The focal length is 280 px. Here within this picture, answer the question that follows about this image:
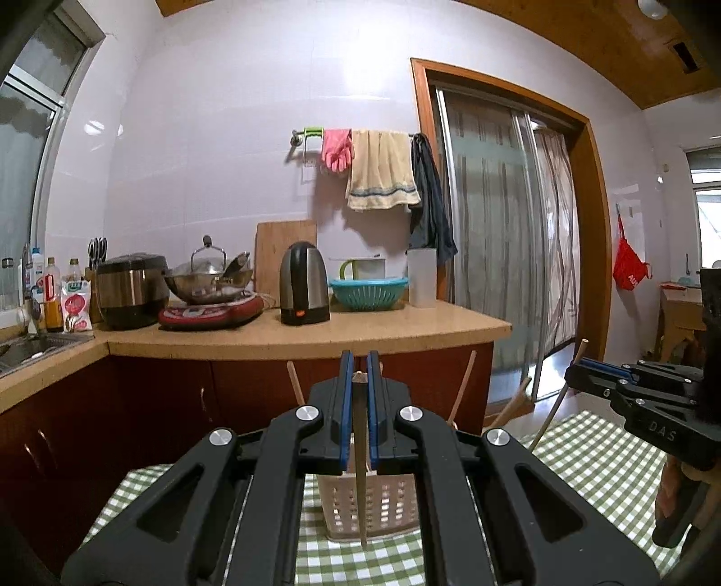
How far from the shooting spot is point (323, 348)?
597 mm

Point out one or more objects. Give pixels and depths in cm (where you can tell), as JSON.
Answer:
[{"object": "red hob", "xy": [212, 315], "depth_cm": 68.4}, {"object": "pale perforated plastic utensil basket", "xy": [373, 509], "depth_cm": 25.2}, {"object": "rice cooker", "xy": [128, 288], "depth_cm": 64.6}, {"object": "teal colander", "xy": [367, 293], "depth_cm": 90.6}, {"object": "green checked tablecloth", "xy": [599, 469]}, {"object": "wooden kitchen counter", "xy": [315, 336], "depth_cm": 63.9}]

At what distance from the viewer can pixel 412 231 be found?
1137 mm

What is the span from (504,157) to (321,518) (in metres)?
1.952

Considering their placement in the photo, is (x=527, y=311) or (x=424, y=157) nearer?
(x=424, y=157)

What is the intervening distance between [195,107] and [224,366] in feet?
4.244

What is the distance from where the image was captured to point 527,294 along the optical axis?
1557mm

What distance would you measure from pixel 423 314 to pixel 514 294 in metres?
1.057

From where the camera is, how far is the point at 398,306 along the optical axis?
1.037 metres

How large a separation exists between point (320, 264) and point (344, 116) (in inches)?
31.31

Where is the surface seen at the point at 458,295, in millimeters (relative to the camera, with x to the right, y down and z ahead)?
(500, 25, 1358)

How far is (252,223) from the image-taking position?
1097 mm

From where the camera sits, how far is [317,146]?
3.565 feet

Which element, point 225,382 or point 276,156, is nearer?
point 225,382

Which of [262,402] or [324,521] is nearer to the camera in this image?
[324,521]

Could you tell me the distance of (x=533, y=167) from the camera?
4.496ft

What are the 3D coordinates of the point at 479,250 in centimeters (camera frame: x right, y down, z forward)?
(70.1, -23.9, 151.9)

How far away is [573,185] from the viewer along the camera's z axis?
158.6 cm
